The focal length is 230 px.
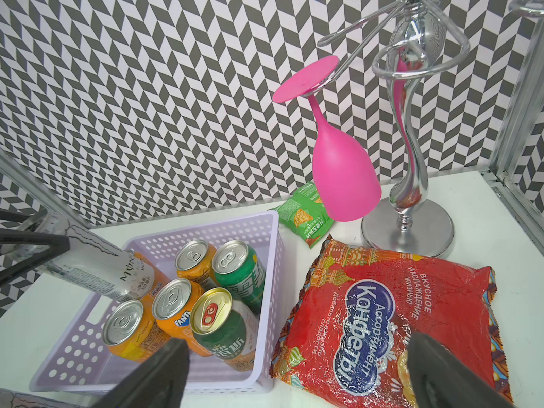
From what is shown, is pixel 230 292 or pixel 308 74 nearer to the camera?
pixel 308 74

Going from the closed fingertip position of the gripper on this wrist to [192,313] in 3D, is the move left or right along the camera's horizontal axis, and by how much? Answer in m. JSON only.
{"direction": "left", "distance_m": 0.101}

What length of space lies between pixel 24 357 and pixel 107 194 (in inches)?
14.61

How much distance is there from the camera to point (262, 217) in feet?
1.374

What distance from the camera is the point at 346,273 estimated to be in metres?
0.322

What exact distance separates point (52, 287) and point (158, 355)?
0.728m

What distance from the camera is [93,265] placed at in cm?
28.5

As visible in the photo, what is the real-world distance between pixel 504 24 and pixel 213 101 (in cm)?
47.3

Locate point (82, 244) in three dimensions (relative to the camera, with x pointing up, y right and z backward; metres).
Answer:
(-0.045, -0.220, -0.277)

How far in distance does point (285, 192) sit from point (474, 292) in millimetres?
393

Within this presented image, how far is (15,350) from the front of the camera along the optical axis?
18.89 inches

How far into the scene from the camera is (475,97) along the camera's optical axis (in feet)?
1.254

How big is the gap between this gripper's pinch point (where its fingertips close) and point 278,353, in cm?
24.8

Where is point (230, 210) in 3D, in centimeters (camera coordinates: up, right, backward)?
(-1.9, -10.4, -59.9)

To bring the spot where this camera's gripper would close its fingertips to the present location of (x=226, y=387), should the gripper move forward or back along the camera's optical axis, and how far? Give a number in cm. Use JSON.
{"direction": "forward", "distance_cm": 14.5}

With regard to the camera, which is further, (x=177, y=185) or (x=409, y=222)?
(x=177, y=185)

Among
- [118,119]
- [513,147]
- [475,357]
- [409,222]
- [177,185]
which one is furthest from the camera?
[177,185]

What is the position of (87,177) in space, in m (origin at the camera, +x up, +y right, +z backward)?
(0.064, -0.495, -0.647)

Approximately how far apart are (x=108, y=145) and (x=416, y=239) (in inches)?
26.84

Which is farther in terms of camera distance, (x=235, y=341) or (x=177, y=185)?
(x=177, y=185)

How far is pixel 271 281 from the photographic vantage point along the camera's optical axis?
31.3 cm

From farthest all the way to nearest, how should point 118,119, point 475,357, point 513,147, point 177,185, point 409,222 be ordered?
point 177,185, point 118,119, point 513,147, point 409,222, point 475,357

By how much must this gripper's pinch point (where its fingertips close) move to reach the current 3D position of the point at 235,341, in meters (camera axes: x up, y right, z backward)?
(-0.099, -0.049, -0.175)

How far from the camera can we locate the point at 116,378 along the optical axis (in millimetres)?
374

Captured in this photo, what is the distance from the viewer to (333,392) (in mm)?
244

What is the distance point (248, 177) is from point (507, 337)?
1.647ft

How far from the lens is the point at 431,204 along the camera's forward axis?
39.2 centimetres
